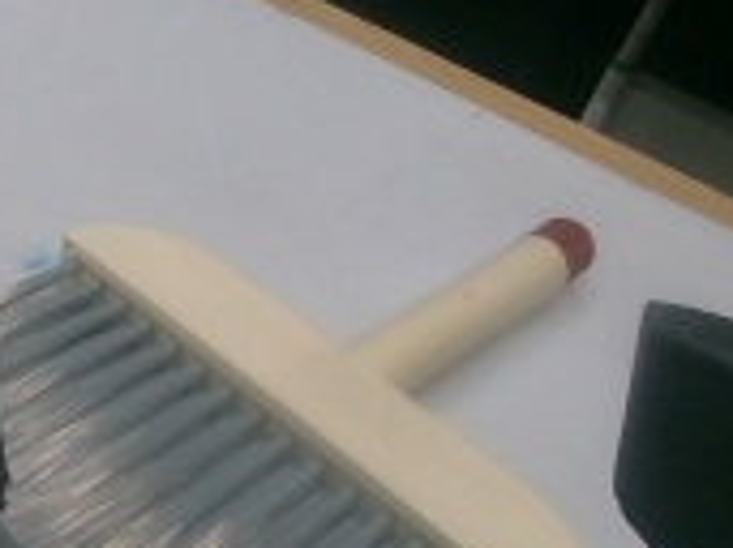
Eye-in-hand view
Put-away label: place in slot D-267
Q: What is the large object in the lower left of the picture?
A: A brush
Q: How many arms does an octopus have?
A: Eight
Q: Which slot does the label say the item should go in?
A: D-267
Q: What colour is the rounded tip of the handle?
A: Reddish brown
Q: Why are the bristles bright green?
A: They aren't green; they're grey.
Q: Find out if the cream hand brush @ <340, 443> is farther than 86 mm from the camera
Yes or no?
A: Yes.
